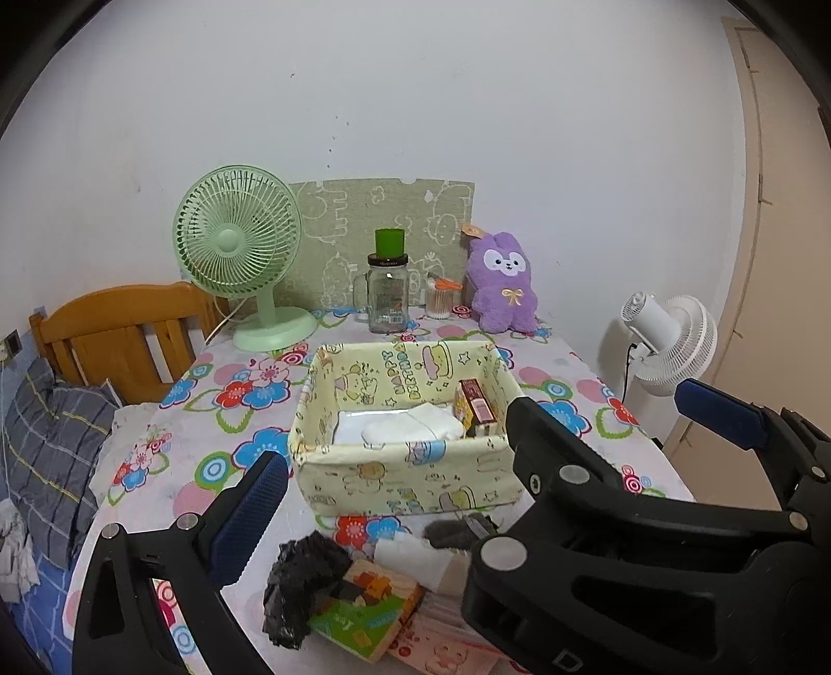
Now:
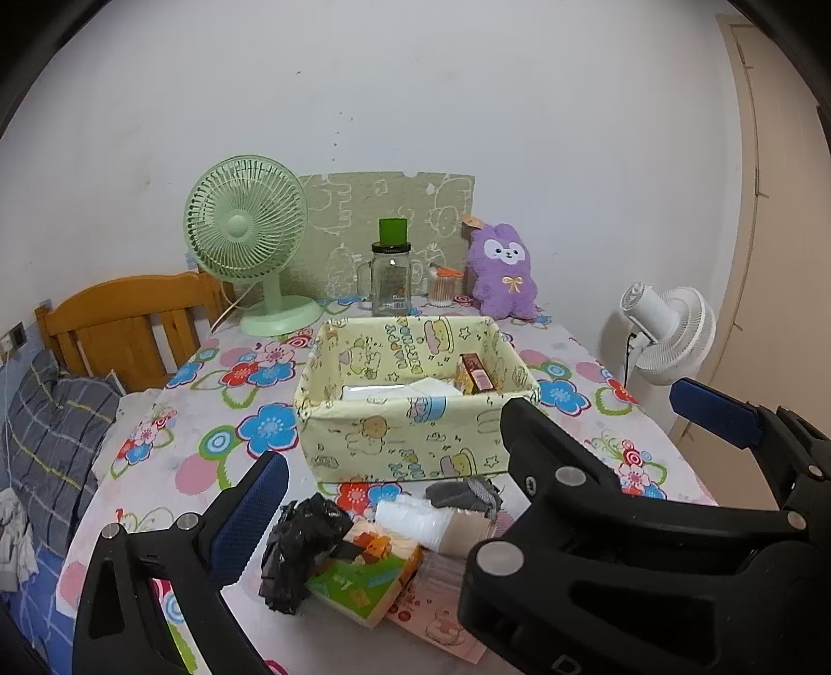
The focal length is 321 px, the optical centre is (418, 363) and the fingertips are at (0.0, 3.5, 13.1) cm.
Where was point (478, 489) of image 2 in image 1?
[476, 528]
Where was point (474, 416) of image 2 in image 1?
[474, 458]
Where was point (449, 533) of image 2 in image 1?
[447, 574]
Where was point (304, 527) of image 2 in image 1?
[304, 569]
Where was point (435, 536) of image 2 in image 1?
[433, 577]
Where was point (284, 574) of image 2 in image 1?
[287, 614]
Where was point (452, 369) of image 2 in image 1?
[451, 394]
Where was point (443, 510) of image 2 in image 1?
[442, 551]
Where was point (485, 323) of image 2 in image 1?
[486, 348]
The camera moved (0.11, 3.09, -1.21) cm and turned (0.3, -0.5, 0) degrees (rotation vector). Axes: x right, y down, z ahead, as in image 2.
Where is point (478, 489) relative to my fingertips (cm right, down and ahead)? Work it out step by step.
In image 1: (476, 528)
Lens distortion: too large to triangulate
Depth by eye: about 22.8 cm
Right of the camera: about 4.5 cm
Down from the camera: about 9.7 cm
From the fingertips = (right, down, depth) - fingertips = (4.5, 9.7, 22.8) - (0.0, 3.5, 13.1) = (4.5, 6.2, 9.7) cm
Between the fingers? no
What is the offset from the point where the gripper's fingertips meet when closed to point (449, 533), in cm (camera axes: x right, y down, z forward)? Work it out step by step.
In image 1: (447, 574)
Lens distortion: too large to triangulate
Depth by eye: about 19.1 cm
Right of the camera: about 2.0 cm
Down from the camera: about 11.3 cm
From the fingertips = (right, down, depth) - fingertips = (2.0, 11.3, 19.1) - (0.0, 3.5, 13.1) = (2.0, 7.8, 6.0) cm
Between the fingers? no
